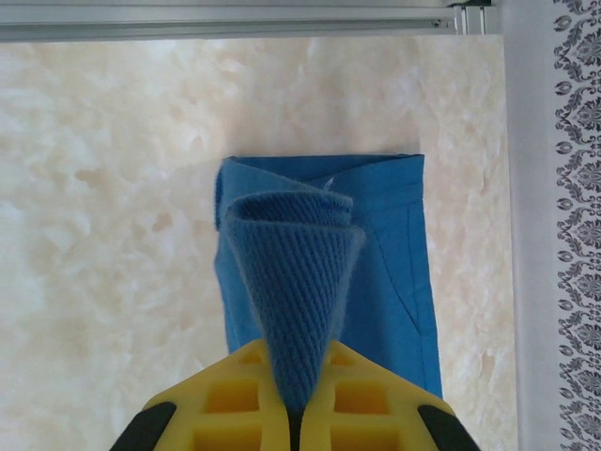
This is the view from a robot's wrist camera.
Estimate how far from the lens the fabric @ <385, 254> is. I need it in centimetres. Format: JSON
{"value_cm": 32.9}
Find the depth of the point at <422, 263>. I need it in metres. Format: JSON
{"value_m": 0.354}
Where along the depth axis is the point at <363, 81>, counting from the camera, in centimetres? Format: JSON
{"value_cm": 30.0}
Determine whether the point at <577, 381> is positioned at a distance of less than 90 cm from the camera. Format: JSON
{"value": true}
